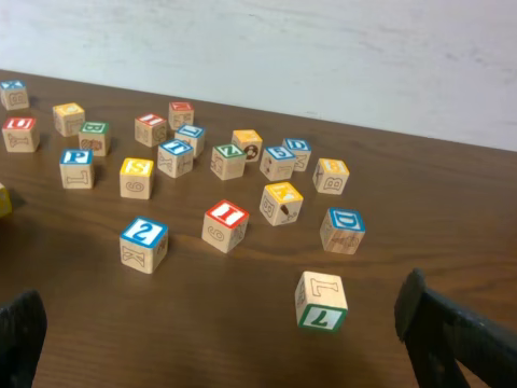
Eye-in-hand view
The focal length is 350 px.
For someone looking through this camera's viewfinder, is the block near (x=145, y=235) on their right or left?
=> Left
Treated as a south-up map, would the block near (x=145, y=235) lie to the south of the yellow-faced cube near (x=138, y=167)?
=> No
